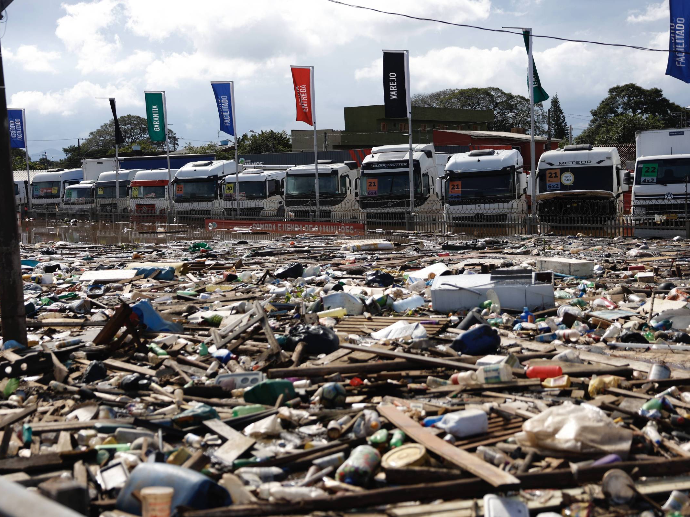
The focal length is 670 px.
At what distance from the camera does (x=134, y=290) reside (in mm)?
10319

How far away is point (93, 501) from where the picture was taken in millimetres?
3302

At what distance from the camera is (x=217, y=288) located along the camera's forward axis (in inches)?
408

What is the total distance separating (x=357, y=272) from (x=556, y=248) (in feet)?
22.7

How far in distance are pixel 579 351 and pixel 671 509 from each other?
9.46 feet

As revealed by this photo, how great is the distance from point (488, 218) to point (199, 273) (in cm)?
1488

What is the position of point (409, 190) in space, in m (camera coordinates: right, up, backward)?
(2.59, 2.75, -27.17)

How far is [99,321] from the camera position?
7732 millimetres

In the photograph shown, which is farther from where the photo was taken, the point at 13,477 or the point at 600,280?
the point at 600,280

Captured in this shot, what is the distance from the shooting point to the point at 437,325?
7.14m

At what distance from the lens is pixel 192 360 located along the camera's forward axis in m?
5.80

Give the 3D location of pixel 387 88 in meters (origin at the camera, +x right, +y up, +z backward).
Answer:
(1.71, 6.95, -27.38)

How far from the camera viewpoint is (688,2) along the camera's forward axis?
66.2 ft

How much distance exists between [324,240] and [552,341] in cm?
1532

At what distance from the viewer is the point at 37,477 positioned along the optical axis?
353 centimetres

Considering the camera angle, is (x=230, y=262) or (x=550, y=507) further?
(x=230, y=262)

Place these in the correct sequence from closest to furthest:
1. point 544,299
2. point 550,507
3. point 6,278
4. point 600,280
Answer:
point 550,507
point 6,278
point 544,299
point 600,280

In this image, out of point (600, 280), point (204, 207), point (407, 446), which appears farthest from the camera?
point (204, 207)

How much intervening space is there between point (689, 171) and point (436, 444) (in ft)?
71.2

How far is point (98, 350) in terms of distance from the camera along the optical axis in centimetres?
615

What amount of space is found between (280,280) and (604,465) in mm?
7905

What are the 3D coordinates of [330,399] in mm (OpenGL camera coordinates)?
(-97, -973, -4632)

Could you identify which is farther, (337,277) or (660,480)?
(337,277)
